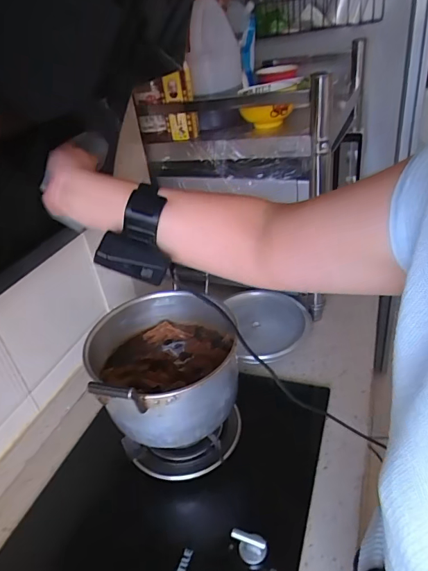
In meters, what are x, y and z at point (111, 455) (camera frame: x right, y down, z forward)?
(-0.184, 0.305, 0.722)

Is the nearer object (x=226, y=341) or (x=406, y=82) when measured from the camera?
(x=226, y=341)

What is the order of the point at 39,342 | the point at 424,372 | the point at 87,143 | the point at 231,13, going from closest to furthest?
1. the point at 424,372
2. the point at 87,143
3. the point at 39,342
4. the point at 231,13

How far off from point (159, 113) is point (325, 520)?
76.2 centimetres

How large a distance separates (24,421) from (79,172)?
19.53 inches

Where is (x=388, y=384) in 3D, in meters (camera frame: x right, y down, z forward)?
(0.322, 0.182, 0.762)

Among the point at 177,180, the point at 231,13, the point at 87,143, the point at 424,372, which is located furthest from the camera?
the point at 231,13

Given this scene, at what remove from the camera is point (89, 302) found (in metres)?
0.83

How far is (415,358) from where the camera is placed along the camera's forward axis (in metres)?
0.26

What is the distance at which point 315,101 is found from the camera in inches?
27.81

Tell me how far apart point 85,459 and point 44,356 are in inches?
7.98

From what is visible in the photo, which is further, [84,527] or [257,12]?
[257,12]

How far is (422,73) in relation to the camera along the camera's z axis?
124.0cm

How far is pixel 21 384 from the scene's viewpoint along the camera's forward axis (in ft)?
2.35

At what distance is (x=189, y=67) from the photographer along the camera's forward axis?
2.566ft

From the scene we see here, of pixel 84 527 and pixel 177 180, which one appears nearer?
pixel 84 527

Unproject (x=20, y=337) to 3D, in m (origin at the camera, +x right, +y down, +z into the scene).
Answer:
(-0.339, 0.091, 0.708)

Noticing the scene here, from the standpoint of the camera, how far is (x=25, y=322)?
2.335 feet

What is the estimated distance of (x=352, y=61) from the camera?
1156 millimetres

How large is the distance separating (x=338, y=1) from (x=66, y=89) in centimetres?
74.3

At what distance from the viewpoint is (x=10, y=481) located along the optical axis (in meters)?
0.67

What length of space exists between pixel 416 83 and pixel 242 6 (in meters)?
0.56

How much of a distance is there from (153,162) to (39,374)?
0.48 metres
